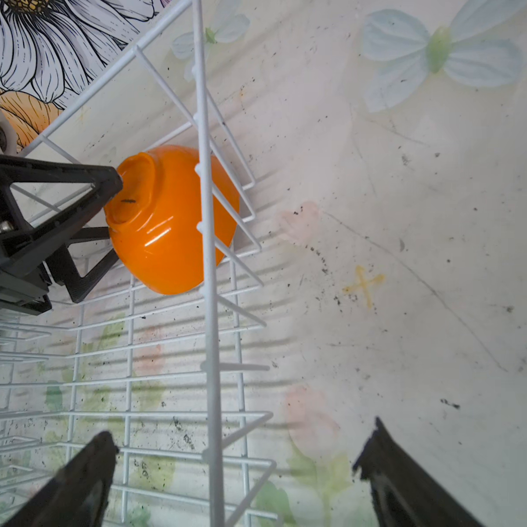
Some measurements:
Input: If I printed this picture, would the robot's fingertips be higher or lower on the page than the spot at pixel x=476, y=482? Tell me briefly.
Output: In the picture, the robot's fingertips appear higher than the spot at pixel x=476, y=482.
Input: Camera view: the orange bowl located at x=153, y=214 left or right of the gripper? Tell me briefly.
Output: Should be left.
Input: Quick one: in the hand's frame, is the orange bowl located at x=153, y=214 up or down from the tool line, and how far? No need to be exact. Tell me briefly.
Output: 34 mm up in the tool frame.
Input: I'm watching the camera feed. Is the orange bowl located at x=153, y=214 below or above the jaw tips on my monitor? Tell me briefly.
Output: In the photo, the orange bowl located at x=153, y=214 is above the jaw tips.
